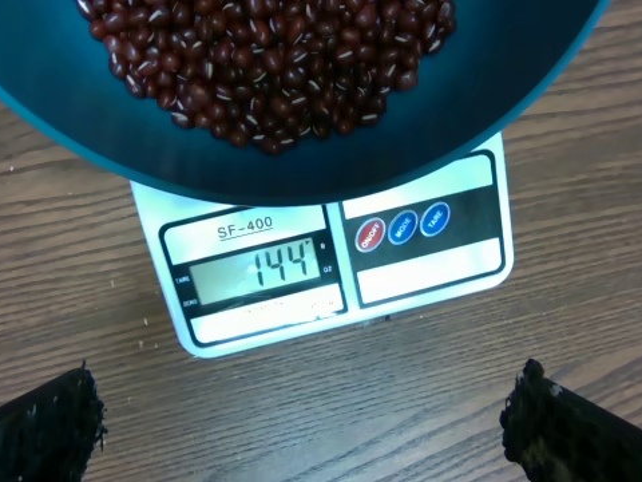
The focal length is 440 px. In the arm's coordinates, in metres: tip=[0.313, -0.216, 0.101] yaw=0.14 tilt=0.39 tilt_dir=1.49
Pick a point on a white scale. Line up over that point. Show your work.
White scale: at (277, 273)
Where the gripper would land: (292, 303)
Offset right in the image ~ -0.006 m
Offset up in the image ~ 0.013 m
Image right, in the arm's axes = (cos(yaw), sin(yaw)) = (cos(0.14), sin(0.14)) = (0.990, 0.140)
Image up, in the arm's axes = (-sin(yaw), cos(yaw)) = (-0.140, 0.990)
Move = offset right * image right + offset up * image up = -0.006 * (0.990, 0.140) + 0.013 * (-0.140, 0.990) = (-0.008, 0.012) m
Target = tip + move = (0.313, -0.216) + (-0.008, 0.012) = (0.305, -0.204) m
Distance to move = sqrt((-0.008)**2 + 0.012**2) = 0.014 m
Already lined up (within 0.02 m)? 0.014 < 0.02, so yes
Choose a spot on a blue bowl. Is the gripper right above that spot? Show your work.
Blue bowl: at (22, 40)
Where the gripper would land: (292, 303)
Offset right in the image ~ -0.072 m
Offset up in the image ~ 0.083 m
Image right, in the arm's axes = (cos(yaw), sin(yaw)) = (cos(0.14), sin(0.14)) = (0.990, 0.140)
Image up, in the arm's axes = (-sin(yaw), cos(yaw)) = (-0.140, 0.990)
Move = offset right * image right + offset up * image up = -0.072 * (0.990, 0.140) + 0.083 * (-0.140, 0.990) = (-0.083, 0.072) m
Target = tip + move = (0.313, -0.216) + (-0.083, 0.072) = (0.230, -0.144) m
Distance to move = sqrt((-0.083)**2 + 0.072**2) = 0.110 m
Lined up (within 0.02 m)? 0.110 >= 0.02, so no
